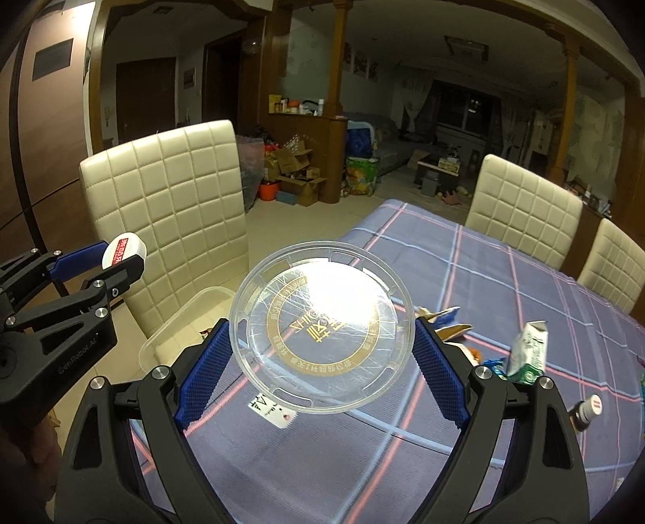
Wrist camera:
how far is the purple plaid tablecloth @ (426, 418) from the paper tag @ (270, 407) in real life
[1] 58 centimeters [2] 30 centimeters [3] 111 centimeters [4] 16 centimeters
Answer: [4] 16 centimeters
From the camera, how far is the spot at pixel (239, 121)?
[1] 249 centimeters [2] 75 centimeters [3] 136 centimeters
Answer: [1] 249 centimeters
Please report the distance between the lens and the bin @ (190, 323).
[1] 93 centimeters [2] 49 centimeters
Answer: [2] 49 centimeters
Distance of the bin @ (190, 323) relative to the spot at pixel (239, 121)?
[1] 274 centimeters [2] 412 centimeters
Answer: [1] 274 centimeters
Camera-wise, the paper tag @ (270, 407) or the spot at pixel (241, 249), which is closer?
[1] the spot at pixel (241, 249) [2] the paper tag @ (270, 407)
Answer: [2] the paper tag @ (270, 407)
